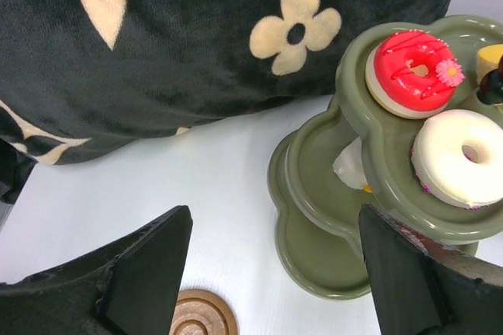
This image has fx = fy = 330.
Suppose two grippers wait at opposite side edges of the image. Which one, right or left, has the shorter reach to the white donut @ (469, 184)?
right
As seen from the camera, a string stretched from the gripper to the white donut @ (469, 184) would run in which direction, left or right?
right
In a NumPy image array indexed as img[row, col] with row 0 at the top, is the row index of the red donut @ (413, 92) larger than that of the white donut @ (469, 184)?
no
